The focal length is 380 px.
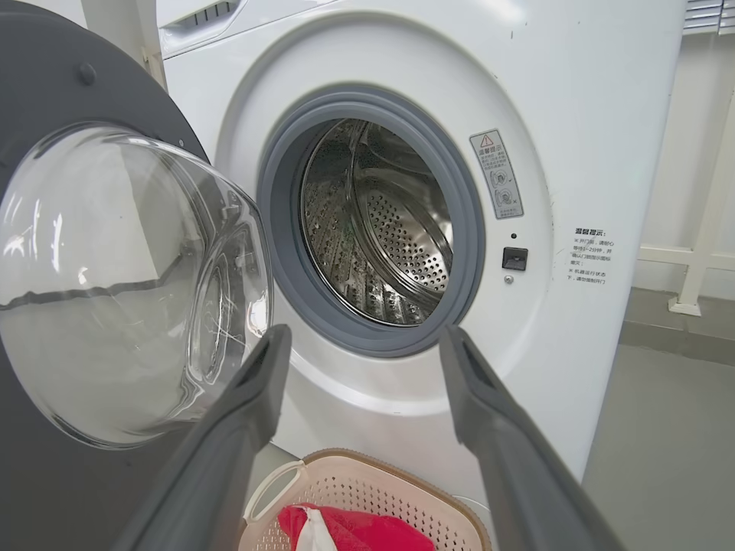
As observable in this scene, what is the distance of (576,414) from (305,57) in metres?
0.463

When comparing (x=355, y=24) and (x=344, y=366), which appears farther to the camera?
(x=344, y=366)

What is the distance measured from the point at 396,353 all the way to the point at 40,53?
1.448 feet

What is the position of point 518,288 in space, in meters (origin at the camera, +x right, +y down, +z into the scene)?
(0.148, 0.013, 0.375)

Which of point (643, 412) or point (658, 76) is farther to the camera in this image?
point (643, 412)

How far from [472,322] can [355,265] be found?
410 mm

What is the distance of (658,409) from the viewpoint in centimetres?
77.6

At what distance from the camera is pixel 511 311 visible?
387 millimetres

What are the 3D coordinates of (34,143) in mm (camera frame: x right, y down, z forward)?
(-217, -86, 227)

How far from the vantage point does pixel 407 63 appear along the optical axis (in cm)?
35.1

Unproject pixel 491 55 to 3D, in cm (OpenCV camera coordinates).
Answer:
(9.9, -17.7, 30.0)

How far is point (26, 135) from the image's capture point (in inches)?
8.77

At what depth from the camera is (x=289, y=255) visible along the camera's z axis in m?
0.576

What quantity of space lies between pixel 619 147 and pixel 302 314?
0.432 metres

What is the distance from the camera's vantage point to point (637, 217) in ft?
0.949

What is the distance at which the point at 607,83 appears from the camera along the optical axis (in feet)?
0.885

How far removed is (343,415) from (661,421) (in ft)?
2.137

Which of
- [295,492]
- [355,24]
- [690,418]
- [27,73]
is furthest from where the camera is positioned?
[690,418]

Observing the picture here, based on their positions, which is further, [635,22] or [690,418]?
[690,418]

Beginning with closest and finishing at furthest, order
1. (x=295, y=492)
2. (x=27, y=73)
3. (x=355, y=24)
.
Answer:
(x=27, y=73)
(x=355, y=24)
(x=295, y=492)

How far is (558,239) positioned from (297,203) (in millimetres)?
377

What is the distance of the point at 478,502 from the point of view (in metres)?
0.472

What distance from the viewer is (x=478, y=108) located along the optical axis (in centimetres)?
33.4
